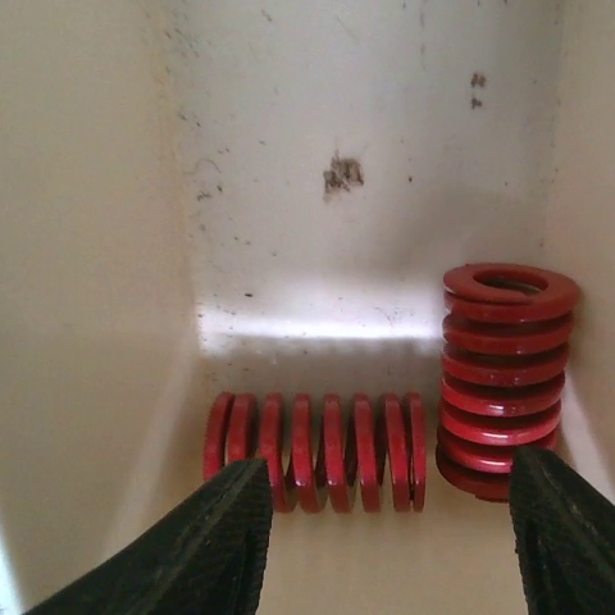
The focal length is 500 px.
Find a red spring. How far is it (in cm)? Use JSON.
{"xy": [358, 438], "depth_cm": 12.4}
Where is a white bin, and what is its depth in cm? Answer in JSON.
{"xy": [158, 140], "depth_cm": 11.2}
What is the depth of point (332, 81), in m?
0.115
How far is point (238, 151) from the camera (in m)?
0.119
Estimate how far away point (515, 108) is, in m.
0.119
